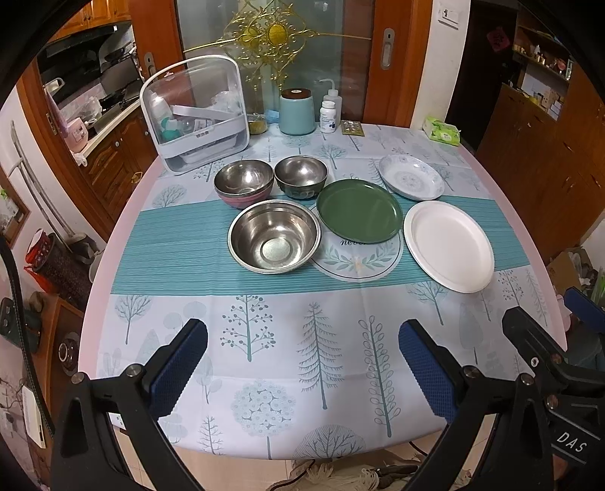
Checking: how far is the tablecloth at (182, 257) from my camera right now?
Somewhere near 40.1 centimetres.
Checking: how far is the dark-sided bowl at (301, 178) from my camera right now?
Somewhere near 47.7 centimetres.
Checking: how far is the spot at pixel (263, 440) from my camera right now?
Somewhere near 23.7 centimetres.
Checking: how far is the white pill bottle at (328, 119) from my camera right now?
Somewhere near 61.1 centimetres.
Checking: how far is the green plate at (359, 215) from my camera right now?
Somewhere near 44.1 centimetres.
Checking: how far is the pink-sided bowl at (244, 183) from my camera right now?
Somewhere near 45.8 centimetres.
